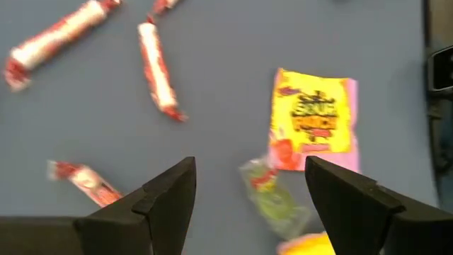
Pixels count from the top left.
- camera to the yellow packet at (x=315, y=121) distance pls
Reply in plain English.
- Looks like 18.5 cm.
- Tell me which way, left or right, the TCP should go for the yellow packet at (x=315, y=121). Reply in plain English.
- Right, as far as I can tell.
